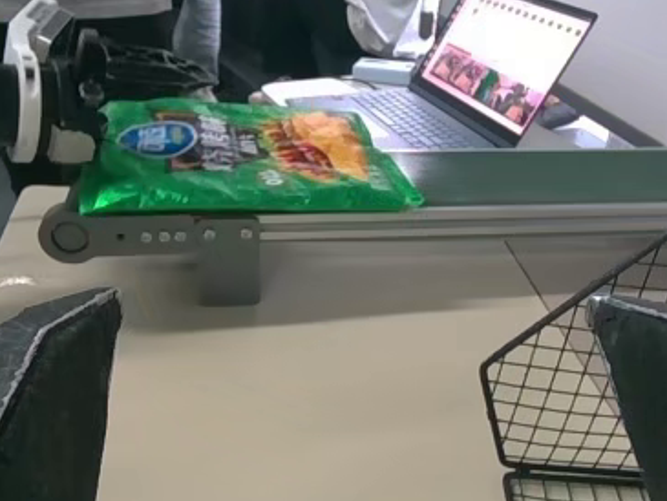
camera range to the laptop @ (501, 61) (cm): 111.3
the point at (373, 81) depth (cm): 136.9
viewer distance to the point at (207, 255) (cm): 48.2
